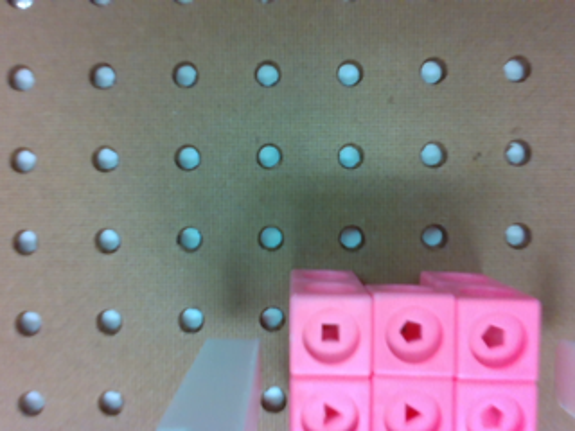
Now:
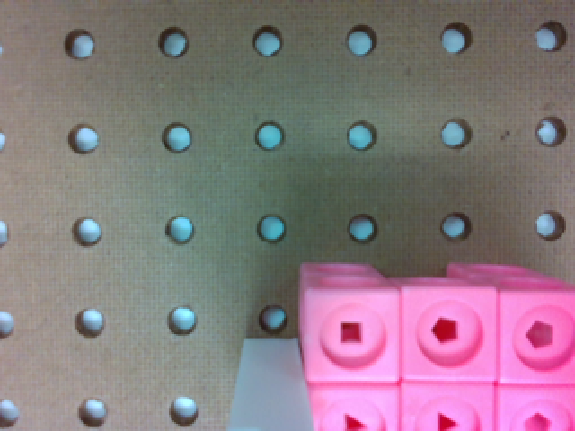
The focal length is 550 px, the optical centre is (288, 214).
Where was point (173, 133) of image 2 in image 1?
[184, 154]
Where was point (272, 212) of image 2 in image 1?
[271, 224]
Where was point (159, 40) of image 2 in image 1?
[172, 72]
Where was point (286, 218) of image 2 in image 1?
[284, 228]
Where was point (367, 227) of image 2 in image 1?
[356, 236]
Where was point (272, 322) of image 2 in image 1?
[271, 321]
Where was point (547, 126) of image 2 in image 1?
[514, 148]
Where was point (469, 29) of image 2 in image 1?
[445, 63]
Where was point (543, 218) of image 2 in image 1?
[512, 229]
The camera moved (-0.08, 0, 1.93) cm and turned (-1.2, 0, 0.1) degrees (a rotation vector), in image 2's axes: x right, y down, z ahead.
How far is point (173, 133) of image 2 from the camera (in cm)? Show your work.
Same point in image 1: (184, 154)
Lens distortion: small
With the camera's turn undone = (184, 154) rotated by (1.2, 0, -0.1) degrees = (184, 142)
Shift in x = 184 - 173 = 11 px
Pixels from centre = 184 - 288 = -104 px
Depth = (focal length * move right - pixels from centre * move ahead) / shift = (550 * (-0.08) - (-104) * 1.93) / 11 = (-44 - (-200.72)) / 11 = 156.72 / 11 = 14.2 cm
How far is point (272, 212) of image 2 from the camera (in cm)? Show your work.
Same point in image 1: (271, 224)
Lens distortion: small
With the camera's turn undone = (271, 224) rotated by (1.2, 0, -0.1) degrees = (271, 213)
Shift in x = 271 - 272 = -1 px, too small to triangulate
Estimated depth ≈ 15.1 cm
